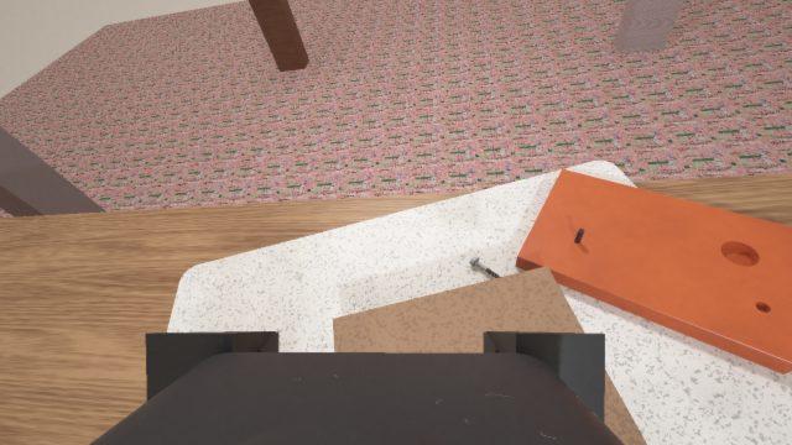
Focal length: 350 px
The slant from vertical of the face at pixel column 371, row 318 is 90°.
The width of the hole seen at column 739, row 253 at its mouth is 0.9 inches.
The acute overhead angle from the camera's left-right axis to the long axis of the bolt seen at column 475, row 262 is 47°.
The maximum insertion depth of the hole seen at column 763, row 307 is 0.2 inches.
